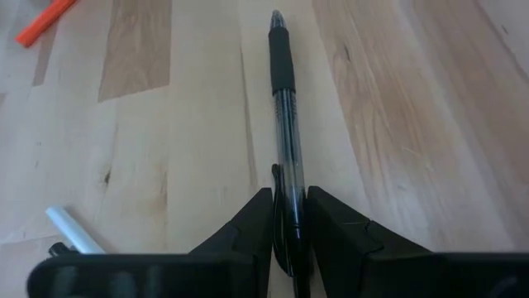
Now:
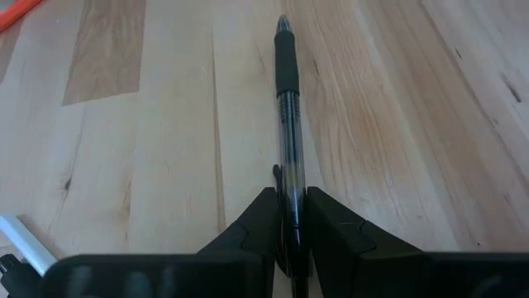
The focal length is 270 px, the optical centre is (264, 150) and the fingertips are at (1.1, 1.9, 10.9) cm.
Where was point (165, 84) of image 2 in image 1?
[194, 77]
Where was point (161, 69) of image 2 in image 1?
[190, 62]
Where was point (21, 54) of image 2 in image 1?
[58, 54]
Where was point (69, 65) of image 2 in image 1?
[102, 64]
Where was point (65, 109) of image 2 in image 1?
[101, 105]
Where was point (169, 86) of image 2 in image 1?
[199, 79]
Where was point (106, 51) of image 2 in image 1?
[136, 47]
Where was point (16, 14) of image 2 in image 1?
[53, 15]
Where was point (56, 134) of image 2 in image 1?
[94, 130]
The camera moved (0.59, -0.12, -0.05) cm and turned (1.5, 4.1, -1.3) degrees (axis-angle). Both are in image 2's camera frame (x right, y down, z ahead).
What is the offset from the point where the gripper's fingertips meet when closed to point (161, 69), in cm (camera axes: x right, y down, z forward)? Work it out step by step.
Match in image 1: (190, 62)
Lens distortion: small
Corrected for the turn = (190, 62) rotated by (-1.5, -4.1, 1.3) degrees = (171, 66)
Disparity in x = 171 − 161 = 10 px
Pixels from centre = 171 − 264 = -93 px
Depth = (focal length × move right − pixels from centre × move ahead) / disparity = (270 × 0.59 − (-93) × (-0.05)) / 10 = (159.3 − 4.65) / 10 = 154.65 / 10 = 15.5 cm
Right of the camera = (x − centre x) × depth / focal length = (161 − 264) × 15.5 / 270 = -5.9 cm
Down from the camera = (y − centre y) × depth / focal length = (69 − 150) × 15.5 / 270 = -4.7 cm
Offset = (right, down, depth) − fingertips = (-5.9, -4.7, 15.5) − (1.1, 1.9, 10.9) = (-7.0, -6.6, 4.6) cm
Between the fingers? no
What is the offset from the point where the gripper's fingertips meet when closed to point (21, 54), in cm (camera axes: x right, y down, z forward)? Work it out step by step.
Match in image 1: (58, 54)
Lens distortion: small
Corrected for the turn = (58, 54) rotated by (-1.5, -4.1, 1.3) degrees = (30, 51)
Disparity in x = 30 − 21 = 9 px, too small to triangulate
Depth by eye ≈ 16.3 cm
Right of the camera ≈ -14.9 cm
Down from the camera ≈ -5.9 cm
Offset = (right, down, depth) − fingertips = (-14.9, -5.9, 16.3) − (1.1, 1.9, 10.9) = (-16.0, -7.8, 5.4) cm
Between the fingers? no
